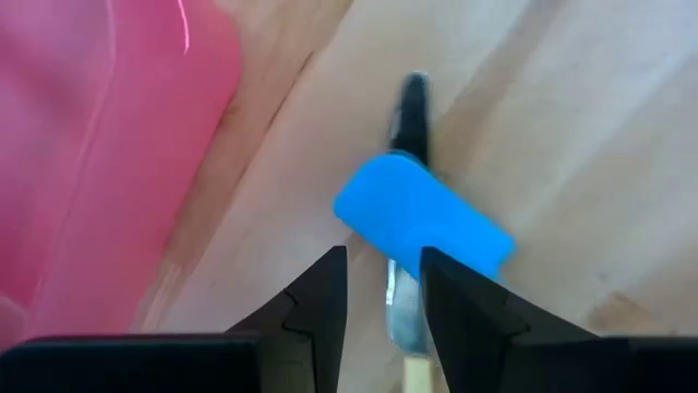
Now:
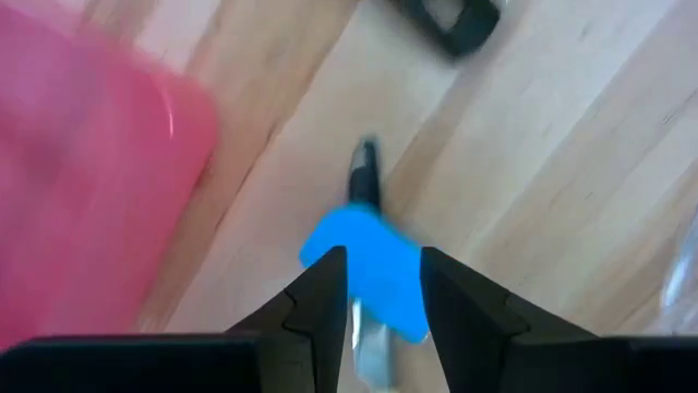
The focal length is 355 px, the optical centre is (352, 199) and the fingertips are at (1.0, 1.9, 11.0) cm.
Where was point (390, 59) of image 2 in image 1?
out of view
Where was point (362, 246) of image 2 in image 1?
[405, 199]
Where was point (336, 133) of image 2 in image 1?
[378, 70]
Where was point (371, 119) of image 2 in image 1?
[421, 51]
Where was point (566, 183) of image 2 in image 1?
[656, 138]
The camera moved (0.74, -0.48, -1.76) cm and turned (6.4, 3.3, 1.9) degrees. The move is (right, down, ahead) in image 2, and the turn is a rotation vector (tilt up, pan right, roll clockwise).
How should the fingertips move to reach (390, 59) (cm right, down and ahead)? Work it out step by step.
Match in image 1: out of view, so can't triangulate
Estimated depth: about 13.0 cm
Right of the camera = (x - centre x) * depth / focal length = (390 - 352) * 13.0 / 355 = 1.4 cm
Down from the camera = (y - centre y) * depth / focal length = (59 - 199) * 13.0 / 355 = -5.1 cm
From the fingertips = (right, down, depth) - fingertips = (1.4, -5.1, 13.0) - (1.0, 1.9, 11.0) = (0.4, -7.0, 2.0) cm
Between the fingers? no
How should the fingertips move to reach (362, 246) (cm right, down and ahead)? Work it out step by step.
Match in image 1: (405, 199)
Lens distortion: small
Without the rotation = (405, 199) rotated by (-6.4, -3.3, -1.9) degrees = (385, 237)
Parallax in x = 385 - 362 = 23 px
Pixels from centre = 385 - 352 = 33 px
Depth = (focal length * move right - pixels from centre * move ahead) / parallax = (355 * 0.74 - 33 * (-1.76)) / 23 = (262.7 - (-58.08)) / 23 = 320.78 / 23 = 13.9 cm
Right of the camera = (x - centre x) * depth / focal length = (362 - 352) * 13.9 / 355 = 0.4 cm
Down from the camera = (y - centre y) * depth / focal length = (246 - 199) * 13.9 / 355 = 1.8 cm
From the fingertips = (right, down, depth) - fingertips = (0.4, 1.8, 13.9) - (1.0, 1.9, 11.0) = (-0.6, -0.1, 2.9) cm
Between the fingers? no
